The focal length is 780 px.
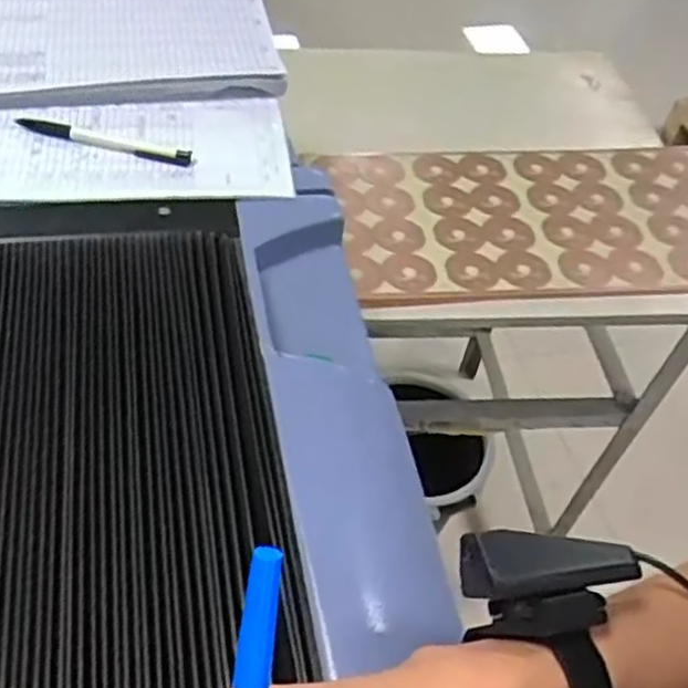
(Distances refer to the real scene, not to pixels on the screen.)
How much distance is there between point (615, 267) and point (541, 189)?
0.13 metres

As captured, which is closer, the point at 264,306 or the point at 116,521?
the point at 116,521

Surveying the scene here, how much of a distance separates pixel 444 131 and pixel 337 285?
0.82 m

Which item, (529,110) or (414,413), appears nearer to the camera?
(414,413)

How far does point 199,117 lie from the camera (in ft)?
1.98

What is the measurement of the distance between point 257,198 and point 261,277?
2.60 inches

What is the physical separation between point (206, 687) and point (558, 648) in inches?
5.88

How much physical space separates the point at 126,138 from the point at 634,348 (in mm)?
693

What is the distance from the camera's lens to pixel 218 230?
1.731 feet

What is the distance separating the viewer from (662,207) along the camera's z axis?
3.160ft

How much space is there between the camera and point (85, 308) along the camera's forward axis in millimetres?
465

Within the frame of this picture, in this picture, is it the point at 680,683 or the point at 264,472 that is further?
the point at 264,472

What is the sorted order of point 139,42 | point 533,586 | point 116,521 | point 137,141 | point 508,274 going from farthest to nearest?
point 508,274, point 139,42, point 137,141, point 116,521, point 533,586

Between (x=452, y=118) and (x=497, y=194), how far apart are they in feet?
1.17

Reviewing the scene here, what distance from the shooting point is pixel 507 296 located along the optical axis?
2.739 ft

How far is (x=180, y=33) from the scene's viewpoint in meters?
0.68

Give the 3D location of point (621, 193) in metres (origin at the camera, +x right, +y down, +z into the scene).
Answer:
(0.325, -0.177, 0.969)

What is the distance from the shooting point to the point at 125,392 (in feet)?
1.40

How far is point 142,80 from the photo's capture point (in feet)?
1.99

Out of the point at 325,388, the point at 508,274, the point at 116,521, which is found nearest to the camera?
the point at 116,521

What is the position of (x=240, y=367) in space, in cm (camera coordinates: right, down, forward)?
(-6.1, 1.4, 45.2)

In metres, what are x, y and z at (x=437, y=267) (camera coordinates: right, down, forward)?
(0.098, -0.081, 0.848)

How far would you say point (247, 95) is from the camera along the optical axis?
0.62 meters
